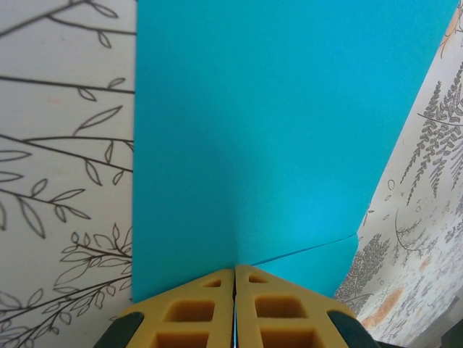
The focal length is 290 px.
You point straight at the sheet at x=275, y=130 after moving 1.1 centimetres to the right and 4.9 centimetres up.
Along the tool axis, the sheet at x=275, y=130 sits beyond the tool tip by 0.5 centimetres.
